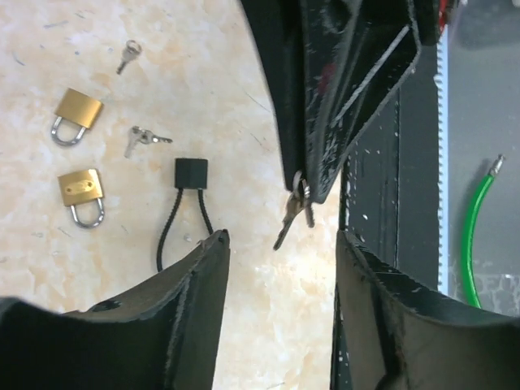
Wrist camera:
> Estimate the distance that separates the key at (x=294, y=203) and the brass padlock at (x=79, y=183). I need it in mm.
281 millimeters
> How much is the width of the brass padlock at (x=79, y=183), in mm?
37 millimeters
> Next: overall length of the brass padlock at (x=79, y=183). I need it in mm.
58 millimeters
